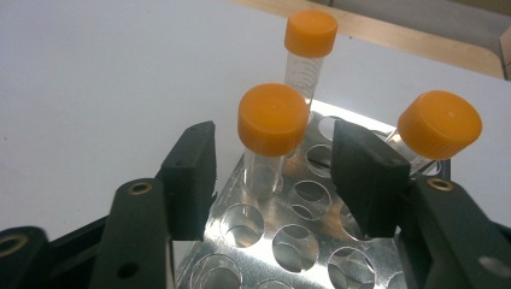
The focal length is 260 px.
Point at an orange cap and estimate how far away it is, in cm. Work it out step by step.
Location: (274, 111)
Opposite edges: (272, 83), (272, 155)
Span in pixels = 155 - 83 = 72 px
Actual span: about 2.2 cm
Depth = focal length * actual span / span in pixels = 260 * 2.2 / 72 = 7.9 cm
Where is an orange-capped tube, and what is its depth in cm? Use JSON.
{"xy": [311, 30], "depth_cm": 10.2}
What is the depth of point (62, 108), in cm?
23.3
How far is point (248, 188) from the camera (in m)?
0.117
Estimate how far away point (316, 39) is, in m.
0.103
